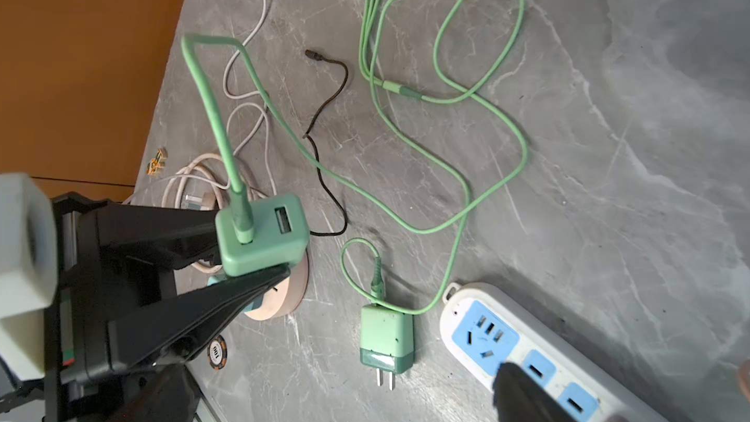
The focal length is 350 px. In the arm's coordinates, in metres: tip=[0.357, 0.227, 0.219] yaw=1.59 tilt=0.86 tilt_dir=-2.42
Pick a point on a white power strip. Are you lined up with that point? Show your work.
White power strip: at (492, 332)
Where the gripper would land if lowered vertically: (502, 299)
Gap right in the image ≈ -0.006 m
Gap up in the image ≈ -0.021 m
Image right, in the arm's axes = (cos(yaw), sin(yaw)) = (cos(1.59), sin(1.59)) = (-0.019, 1.000)
Image up, in the arm's axes = (-sin(yaw), cos(yaw)) = (-1.000, -0.019)
Move = gap right × image right + gap up × image up = -0.006 × (-0.019, 1.000) + (-0.021) × (-1.000, -0.019) = (0.021, -0.006) m
Target = tip + move = (0.357, 0.227) + (0.021, -0.006) = (0.378, 0.221) m
Distance to move = √(0.021² + (-0.006)²) = 0.022 m
Lined up (within 0.02 m)? 0.022 ≥ 0.02, so no
